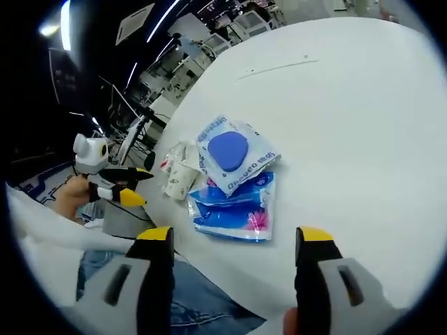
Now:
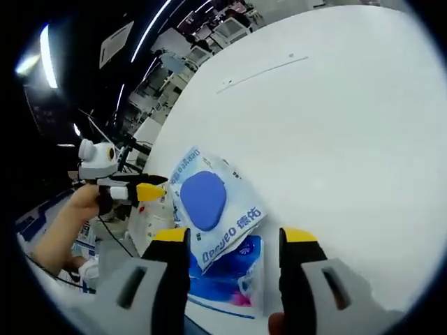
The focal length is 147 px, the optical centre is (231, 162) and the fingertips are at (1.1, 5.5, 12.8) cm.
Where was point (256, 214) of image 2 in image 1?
[272, 156]
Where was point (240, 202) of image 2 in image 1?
[260, 150]
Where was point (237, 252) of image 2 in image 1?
[255, 183]
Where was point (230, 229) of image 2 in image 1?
[252, 164]
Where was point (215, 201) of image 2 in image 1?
[239, 151]
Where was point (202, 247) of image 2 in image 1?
[227, 180]
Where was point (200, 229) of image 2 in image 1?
[225, 170]
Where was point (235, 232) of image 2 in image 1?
[256, 165]
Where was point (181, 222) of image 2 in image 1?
[207, 168]
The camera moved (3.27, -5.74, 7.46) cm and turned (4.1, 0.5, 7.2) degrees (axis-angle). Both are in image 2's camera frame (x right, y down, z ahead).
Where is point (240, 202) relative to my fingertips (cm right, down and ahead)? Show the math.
Same point in image 1: (260, 150)
Lens distortion: small
With the camera's turn undone = (260, 150) rotated by (-4.1, -0.5, -7.2) degrees = (257, 157)
Parallax in y = 157 - 202 = -45 px
Pixels from centre = 157 - 162 = -5 px
Depth = (focal length · move down - pixels from centre · move ahead) / parallax = (147 · (-5.74) - (-5) · 7.46) / (-45) = (-843.78 - (-37.3)) / (-45) = -806.48 / (-45) = 17.9 cm
Right of the camera = (x - centre x) · depth / focal length = (240 - 231) · 17.9 / 147 = 1.1 cm
Down from the camera = (y - centre y) · depth / focal length = (202 - 162) · 17.9 / 147 = 4.9 cm
Offset = (right, down, depth) - fingertips = (1.1, 4.9, 17.9) - (1.1, 5.5, 12.8) = (0.0, -0.6, 5.1) cm
Between the fingers? no
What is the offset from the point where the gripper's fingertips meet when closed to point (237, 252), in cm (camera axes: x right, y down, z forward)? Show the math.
Same point in image 1: (255, 183)
Lens distortion: too large to triangulate
Estimated depth ≈ 14.2 cm
Right of the camera ≈ 0.6 cm
Down from the camera ≈ 10.1 cm
Offset = (right, down, depth) - fingertips = (0.6, 10.1, 14.2) - (1.1, 5.5, 12.8) = (-0.5, 4.6, 1.4) cm
Between the fingers? no
